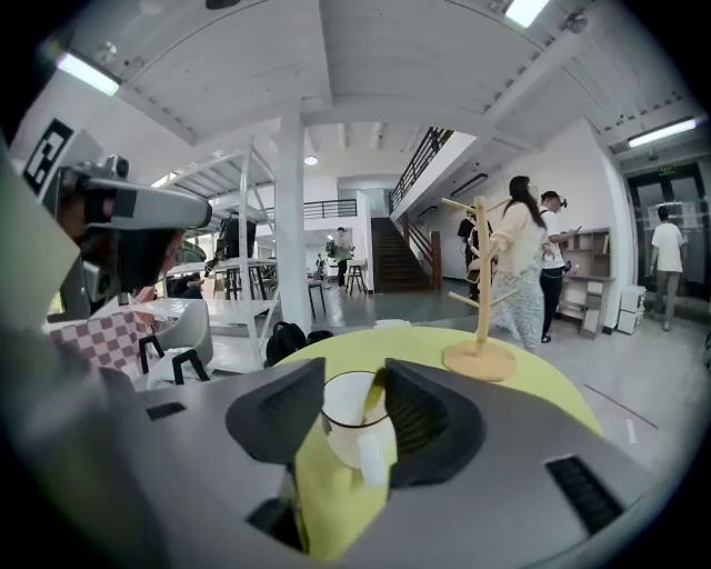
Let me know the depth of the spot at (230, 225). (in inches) ~37.3 in.
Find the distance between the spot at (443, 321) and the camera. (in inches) ~71.8 in.
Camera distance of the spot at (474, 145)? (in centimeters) ~175.4 cm.
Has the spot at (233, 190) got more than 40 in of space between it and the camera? Yes.
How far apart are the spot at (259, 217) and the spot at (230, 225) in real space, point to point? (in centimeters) ~54.2 cm.
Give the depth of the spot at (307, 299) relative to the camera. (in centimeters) ~169.5 cm.
